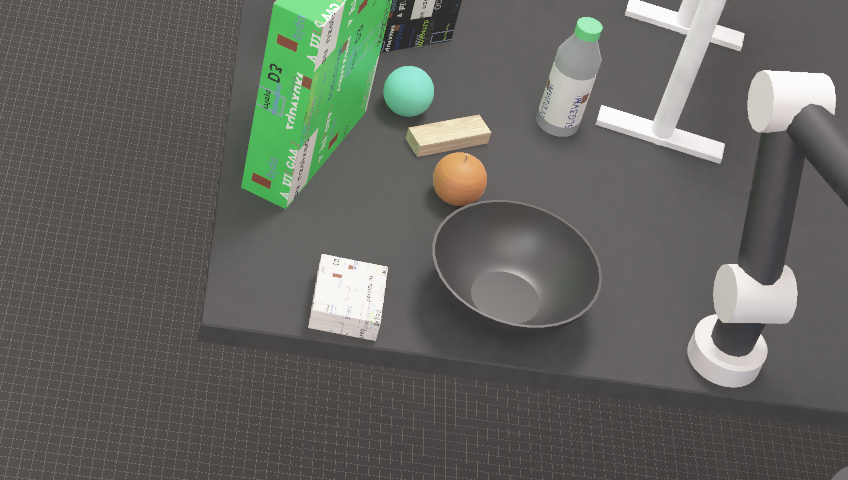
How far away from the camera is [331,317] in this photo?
6.088 feet

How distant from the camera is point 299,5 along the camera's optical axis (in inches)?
71.54

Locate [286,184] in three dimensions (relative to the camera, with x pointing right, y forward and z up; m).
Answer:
(-0.151, 1.962, 0.061)

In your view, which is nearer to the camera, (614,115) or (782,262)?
(782,262)

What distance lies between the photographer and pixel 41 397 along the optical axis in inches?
106.86

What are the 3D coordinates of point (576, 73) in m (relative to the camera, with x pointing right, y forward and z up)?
(0.179, 2.097, 0.196)

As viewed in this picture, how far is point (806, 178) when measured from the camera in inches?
86.82

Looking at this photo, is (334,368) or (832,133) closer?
(832,133)

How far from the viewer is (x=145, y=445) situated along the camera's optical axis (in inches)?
105.92

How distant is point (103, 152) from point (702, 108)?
1246mm

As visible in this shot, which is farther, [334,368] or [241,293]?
[334,368]

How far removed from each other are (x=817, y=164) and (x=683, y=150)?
42.1cm

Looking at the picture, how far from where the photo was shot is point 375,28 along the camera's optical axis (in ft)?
6.55

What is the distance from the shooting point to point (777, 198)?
182.0cm

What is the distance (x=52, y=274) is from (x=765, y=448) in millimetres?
1201

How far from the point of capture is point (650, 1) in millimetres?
2400

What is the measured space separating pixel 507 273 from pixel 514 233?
46 millimetres
